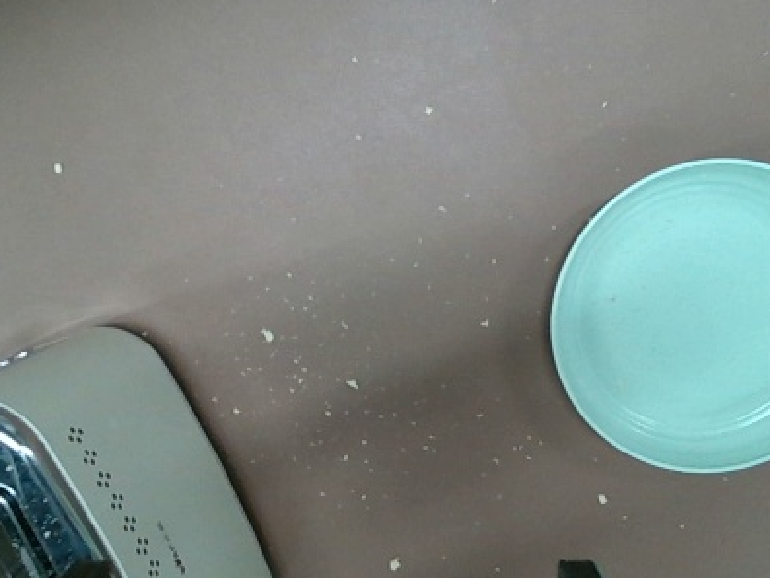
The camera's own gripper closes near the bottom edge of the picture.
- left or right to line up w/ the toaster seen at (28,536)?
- left
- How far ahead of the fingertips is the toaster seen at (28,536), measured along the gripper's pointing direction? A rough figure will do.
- Looks like 17 cm.
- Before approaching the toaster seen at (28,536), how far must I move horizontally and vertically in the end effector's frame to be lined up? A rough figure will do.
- You'd move 15 cm to the left and 7 cm down.
